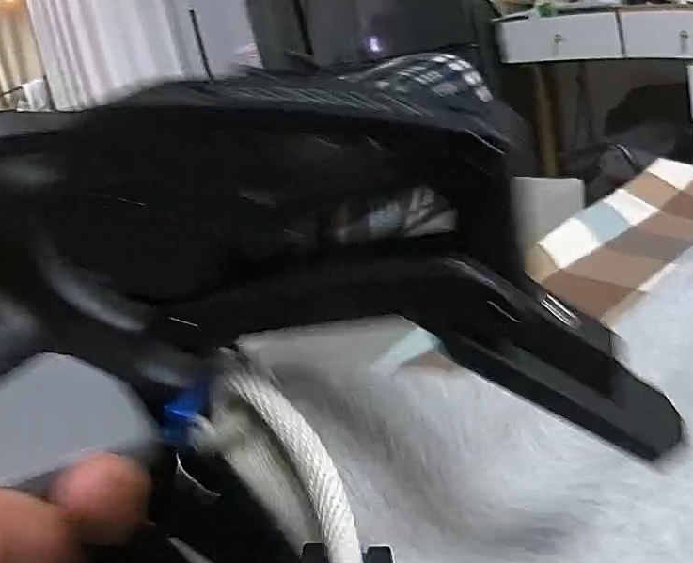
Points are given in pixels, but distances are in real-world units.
I'd like to know the distance between the point at [24, 75] and the point at [611, 553]. Roughly is fine. Use a full sentence.
Measured point to point, the point at [24, 75] and the point at [611, 553] are 13 ft apart.
Is the point at [280, 31] in excess of 10 ft from the lens?
no
Please identify which of the point at [24, 75] and the point at [609, 172] is nearest the camera. Use a full sentence.
Comparing the point at [24, 75] and the point at [609, 172], the smaller distance from the camera belongs to the point at [609, 172].
How far are the point at [241, 442] and the point at [91, 82] from each other? Roughly is fine. Use a full sentence.
The direct distance between the point at [241, 442] and the point at [91, 82] works out to 10 ft.
Using depth, how far is the point at [280, 31] from the point at [568, 140]? Roughly is fine. Use a full sentence.
A straight line from the point at [280, 31] to the point at [568, 140] would be 4 ft long.
What's the camera's distance to the point at [568, 140]? Roughly is fine. Use a full sentence.
The depth of the point at [568, 140] is 6 ft.
Does the point at [241, 442] or the point at [611, 553] sit farther from the camera? Use a full sentence.
Of the point at [241, 442] and the point at [611, 553], the one sitting further away is the point at [611, 553].
